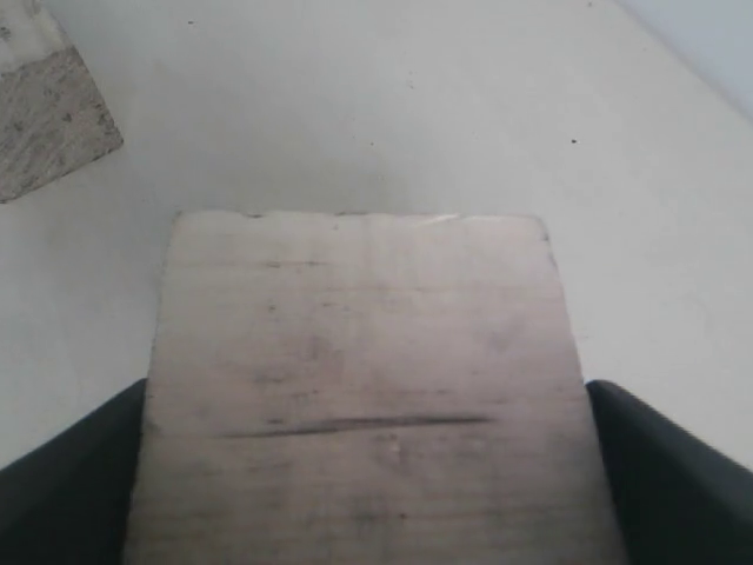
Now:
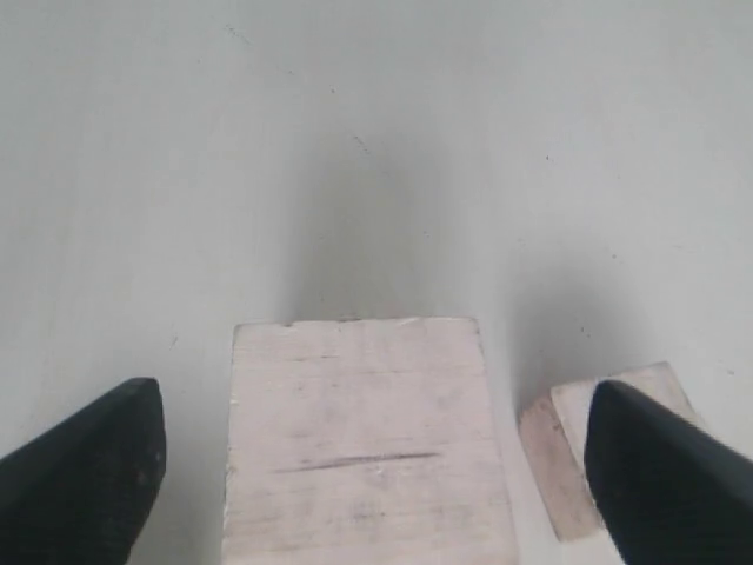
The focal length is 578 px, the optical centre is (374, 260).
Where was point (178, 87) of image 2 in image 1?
out of view
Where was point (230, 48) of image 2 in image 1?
out of view
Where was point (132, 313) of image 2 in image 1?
out of view
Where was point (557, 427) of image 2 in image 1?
out of view
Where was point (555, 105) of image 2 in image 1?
out of view
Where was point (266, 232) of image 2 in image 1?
out of view
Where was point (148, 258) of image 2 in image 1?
out of view
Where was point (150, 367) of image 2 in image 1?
out of view
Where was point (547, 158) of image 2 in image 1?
out of view
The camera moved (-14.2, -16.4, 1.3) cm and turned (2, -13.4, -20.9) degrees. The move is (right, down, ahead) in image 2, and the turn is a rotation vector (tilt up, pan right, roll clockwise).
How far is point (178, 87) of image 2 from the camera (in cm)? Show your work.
Same point in image 1: out of view, so can't triangulate
Depth ≈ 34.6 cm
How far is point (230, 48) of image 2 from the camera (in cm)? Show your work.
Same point in image 1: out of view, so can't triangulate
Depth ≈ 36.4 cm
